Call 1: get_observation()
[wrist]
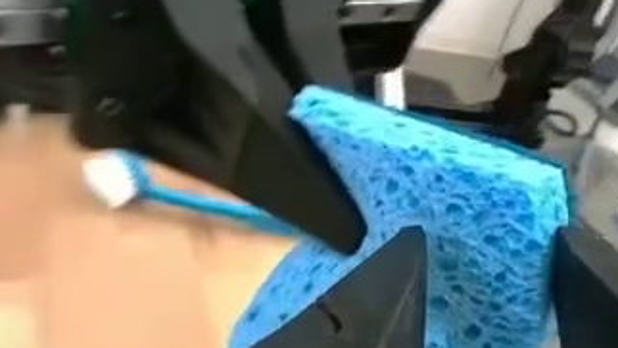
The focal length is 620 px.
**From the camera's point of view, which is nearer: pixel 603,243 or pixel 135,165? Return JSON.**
{"result": "pixel 603,243"}

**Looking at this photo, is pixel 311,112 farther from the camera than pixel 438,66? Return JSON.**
{"result": false}

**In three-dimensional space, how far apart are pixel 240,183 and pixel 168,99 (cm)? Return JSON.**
{"result_cm": 3.0}

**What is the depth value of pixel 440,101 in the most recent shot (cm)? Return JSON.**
{"result_cm": 76.8}

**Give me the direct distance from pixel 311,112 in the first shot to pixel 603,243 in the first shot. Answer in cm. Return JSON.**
{"result_cm": 7.1}

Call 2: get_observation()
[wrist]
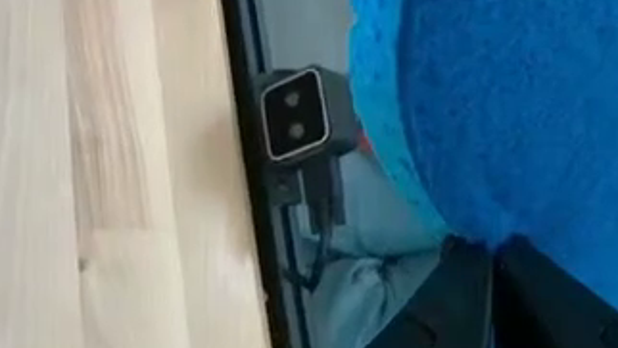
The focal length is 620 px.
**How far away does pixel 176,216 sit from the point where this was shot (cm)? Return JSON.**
{"result_cm": 32.7}

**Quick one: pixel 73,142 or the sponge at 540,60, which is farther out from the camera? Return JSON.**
{"result": "pixel 73,142"}

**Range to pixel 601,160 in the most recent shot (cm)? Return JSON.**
{"result_cm": 10.5}

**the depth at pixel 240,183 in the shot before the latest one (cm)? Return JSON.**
{"result_cm": 15.3}

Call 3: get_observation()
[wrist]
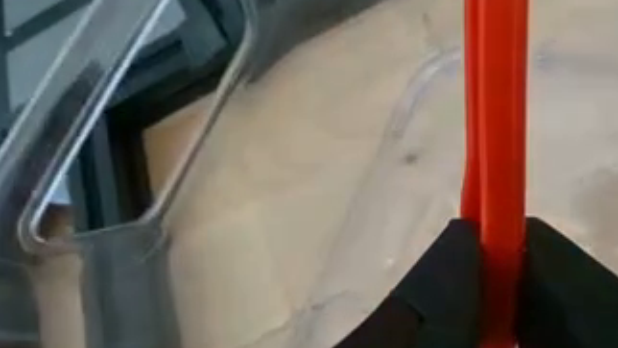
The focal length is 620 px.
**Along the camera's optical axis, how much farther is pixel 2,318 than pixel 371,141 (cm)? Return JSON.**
{"result_cm": 3.8}

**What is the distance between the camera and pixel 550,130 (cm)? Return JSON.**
{"result_cm": 19.1}

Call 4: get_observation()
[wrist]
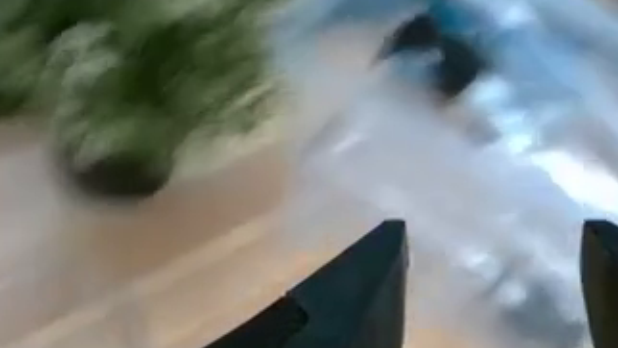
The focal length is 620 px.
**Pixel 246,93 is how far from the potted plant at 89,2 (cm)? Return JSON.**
{"result_cm": 7.5}

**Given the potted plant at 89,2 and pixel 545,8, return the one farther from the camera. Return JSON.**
{"result": "pixel 545,8"}

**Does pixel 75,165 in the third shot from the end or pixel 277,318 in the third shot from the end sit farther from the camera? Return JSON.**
{"result": "pixel 277,318 in the third shot from the end"}

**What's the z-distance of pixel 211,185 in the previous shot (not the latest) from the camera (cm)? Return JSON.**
{"result_cm": 24.1}

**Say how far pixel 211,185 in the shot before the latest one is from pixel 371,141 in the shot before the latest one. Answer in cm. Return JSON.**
{"result_cm": 6.3}

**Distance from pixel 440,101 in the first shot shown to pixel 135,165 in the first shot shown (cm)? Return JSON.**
{"result_cm": 40.8}

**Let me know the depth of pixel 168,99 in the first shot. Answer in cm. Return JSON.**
{"result_cm": 16.3}

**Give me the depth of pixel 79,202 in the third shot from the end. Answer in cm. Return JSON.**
{"result_cm": 29.5}

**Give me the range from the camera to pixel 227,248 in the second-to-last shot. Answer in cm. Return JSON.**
{"result_cm": 22.8}

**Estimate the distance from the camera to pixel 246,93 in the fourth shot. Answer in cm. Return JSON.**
{"result_cm": 30.0}

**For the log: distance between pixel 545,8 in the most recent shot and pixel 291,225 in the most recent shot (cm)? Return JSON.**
{"result_cm": 21.0}

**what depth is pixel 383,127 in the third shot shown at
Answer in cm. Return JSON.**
{"result_cm": 21.8}

